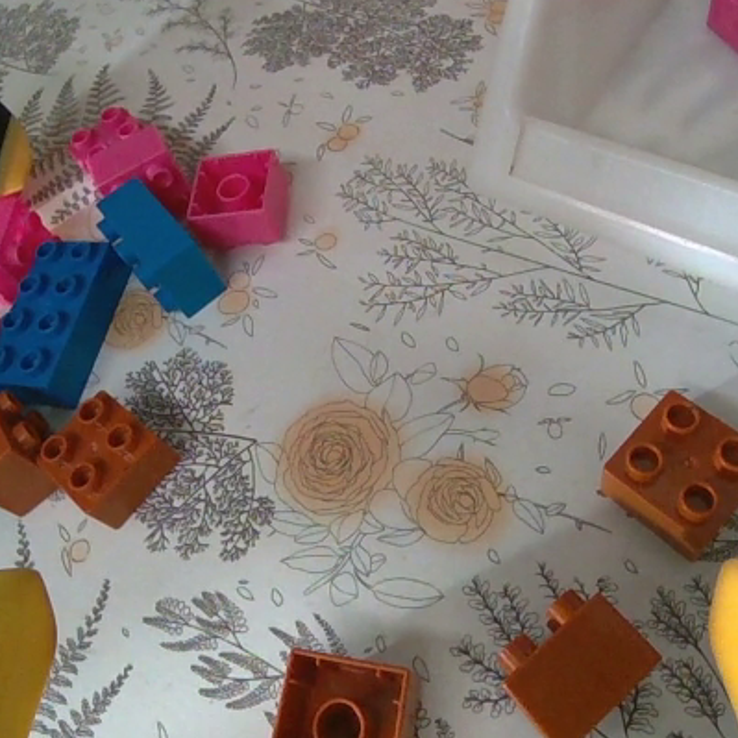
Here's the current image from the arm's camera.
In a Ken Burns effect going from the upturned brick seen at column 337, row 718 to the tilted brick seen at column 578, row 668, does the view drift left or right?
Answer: Right
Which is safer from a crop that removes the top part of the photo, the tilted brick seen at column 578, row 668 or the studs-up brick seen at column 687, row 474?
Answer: The tilted brick
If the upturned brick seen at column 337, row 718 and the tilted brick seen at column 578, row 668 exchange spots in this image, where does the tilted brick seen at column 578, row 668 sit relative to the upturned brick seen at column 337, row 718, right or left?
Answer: Left
